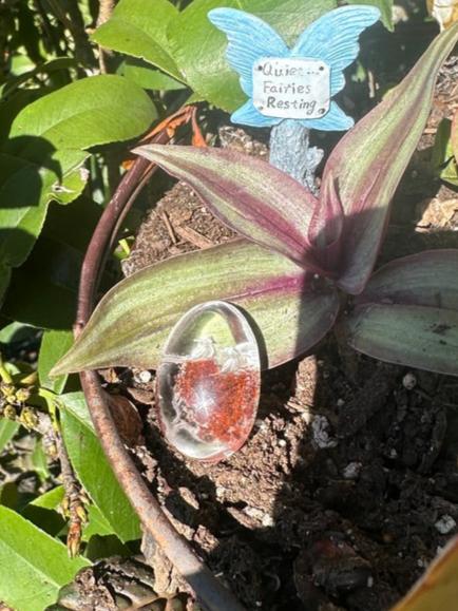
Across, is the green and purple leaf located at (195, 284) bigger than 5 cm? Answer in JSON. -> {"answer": false}
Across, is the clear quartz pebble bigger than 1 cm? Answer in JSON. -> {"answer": true}
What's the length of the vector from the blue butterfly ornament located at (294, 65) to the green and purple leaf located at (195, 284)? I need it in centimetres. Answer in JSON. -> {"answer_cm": 7.1}
